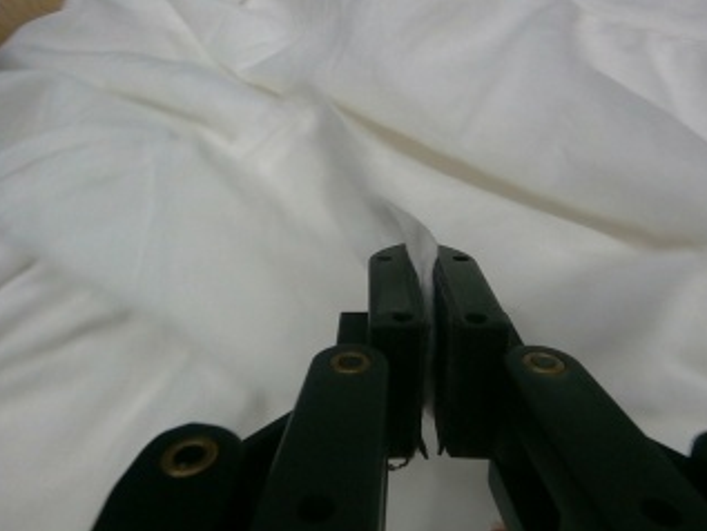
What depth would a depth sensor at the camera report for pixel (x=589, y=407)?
6.1 cm.

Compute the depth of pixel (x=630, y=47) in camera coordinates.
22.8 cm.

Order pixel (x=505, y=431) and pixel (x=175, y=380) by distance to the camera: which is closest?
Pixel (x=505, y=431).

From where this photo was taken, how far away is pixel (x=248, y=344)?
15.6 cm.

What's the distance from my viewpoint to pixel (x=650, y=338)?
14.9 cm.

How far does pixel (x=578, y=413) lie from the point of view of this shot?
6.0 cm.

